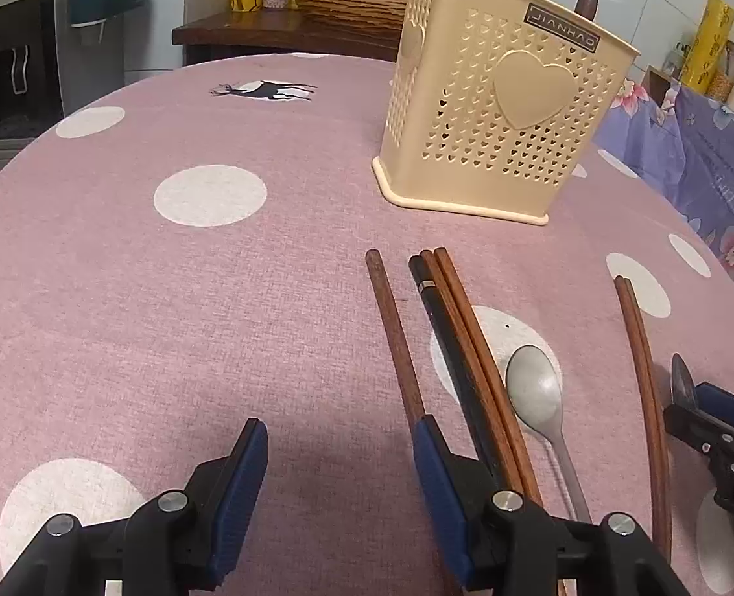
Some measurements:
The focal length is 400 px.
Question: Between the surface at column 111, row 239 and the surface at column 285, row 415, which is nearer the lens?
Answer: surface at column 285, row 415

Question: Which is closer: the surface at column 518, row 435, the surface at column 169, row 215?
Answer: surface at column 518, row 435

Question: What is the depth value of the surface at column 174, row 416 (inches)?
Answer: 5.1

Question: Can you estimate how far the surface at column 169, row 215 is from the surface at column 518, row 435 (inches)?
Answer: 8.3

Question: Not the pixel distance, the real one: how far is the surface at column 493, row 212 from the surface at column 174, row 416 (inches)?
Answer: 9.2

